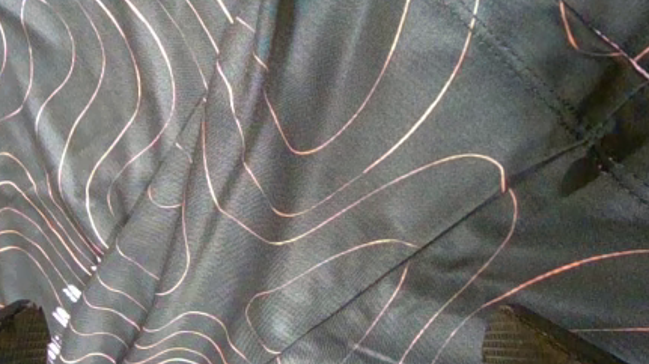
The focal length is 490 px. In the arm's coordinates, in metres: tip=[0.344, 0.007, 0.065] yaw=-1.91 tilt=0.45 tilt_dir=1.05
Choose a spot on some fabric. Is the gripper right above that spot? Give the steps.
Fabric: pixel (291, 119)
Spot straight below the gripper: (366, 187)
Error right in the picture ≈ -0.027 m
Error up in the picture ≈ 0.019 m
Picture right, in the arm's axes = (cos(yaw), sin(yaw)) = (cos(-1.91), sin(-1.91)) = (-0.333, -0.943)
Picture up, in the arm's axes = (-sin(yaw), cos(yaw)) = (0.943, -0.333)
Move = error right * picture right + error up * picture up = -0.027 * (-0.333, -0.943) + 0.019 * (0.943, -0.333) = (0.027, 0.019) m
Goal = tip + move = (0.344, 0.007) + (0.027, 0.019) = (0.371, 0.026) m
Distance to move = sqrt(0.027^2 + 0.019^2) = 0.033 m
Lined up (within 0.02 m)? 0.033 >= 0.02, so no
